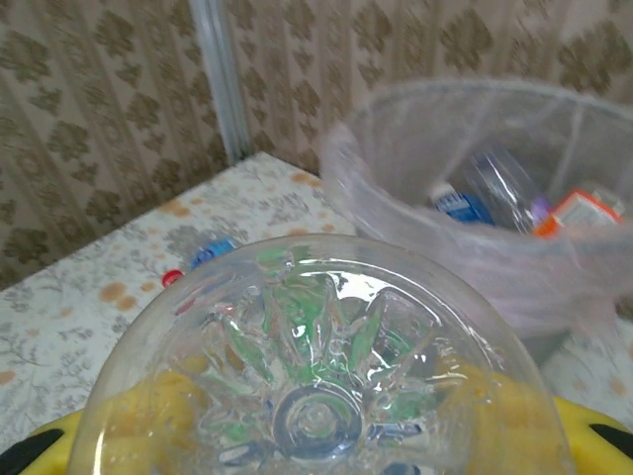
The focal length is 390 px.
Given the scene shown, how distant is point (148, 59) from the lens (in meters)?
0.697

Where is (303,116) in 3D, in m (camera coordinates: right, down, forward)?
(-0.031, -0.233, 0.744)

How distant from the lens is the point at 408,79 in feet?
1.815

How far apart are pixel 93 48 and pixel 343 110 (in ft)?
1.389

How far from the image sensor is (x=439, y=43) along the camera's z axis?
49.6cm

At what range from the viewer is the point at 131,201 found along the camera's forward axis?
78.3 centimetres

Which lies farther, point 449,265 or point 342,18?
point 342,18

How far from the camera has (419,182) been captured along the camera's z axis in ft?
1.504

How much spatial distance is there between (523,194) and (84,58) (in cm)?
68.2

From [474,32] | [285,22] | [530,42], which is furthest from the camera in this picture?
[285,22]

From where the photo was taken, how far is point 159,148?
0.784 meters

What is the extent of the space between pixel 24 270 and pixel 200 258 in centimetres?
37.0

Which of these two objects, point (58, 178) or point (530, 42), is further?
point (58, 178)

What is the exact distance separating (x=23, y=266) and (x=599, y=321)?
2.729 feet

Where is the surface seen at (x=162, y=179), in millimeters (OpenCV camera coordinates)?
(-333, -122, 817)

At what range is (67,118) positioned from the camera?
638 millimetres

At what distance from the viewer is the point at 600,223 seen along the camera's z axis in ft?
0.881
